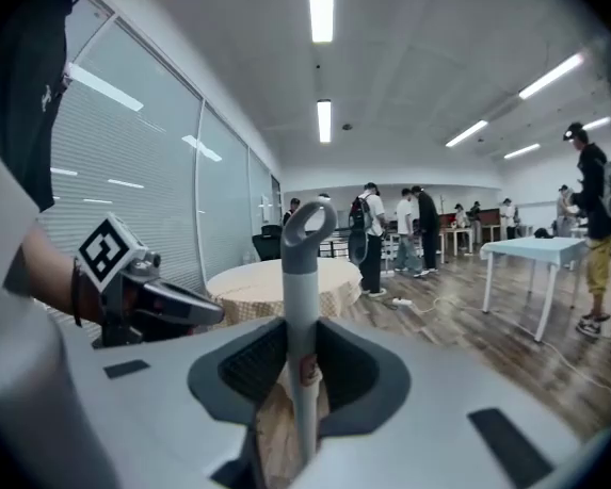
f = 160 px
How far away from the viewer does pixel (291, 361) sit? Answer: 0.3 ft
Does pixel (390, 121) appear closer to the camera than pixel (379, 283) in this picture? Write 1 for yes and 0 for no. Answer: 0
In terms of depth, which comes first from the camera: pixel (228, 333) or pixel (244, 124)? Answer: pixel (228, 333)
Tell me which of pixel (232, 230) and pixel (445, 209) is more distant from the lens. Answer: pixel (445, 209)
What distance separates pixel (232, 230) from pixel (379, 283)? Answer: 6.7 ft
